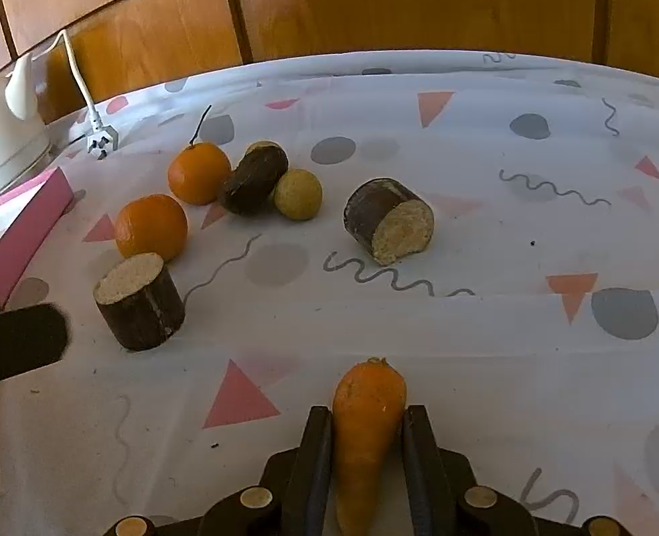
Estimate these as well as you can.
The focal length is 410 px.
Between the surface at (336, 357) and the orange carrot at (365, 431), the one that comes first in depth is the orange carrot at (365, 431).
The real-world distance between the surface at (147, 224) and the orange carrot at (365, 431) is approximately 5.7 inches.
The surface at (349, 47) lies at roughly 15.7 inches from the camera.
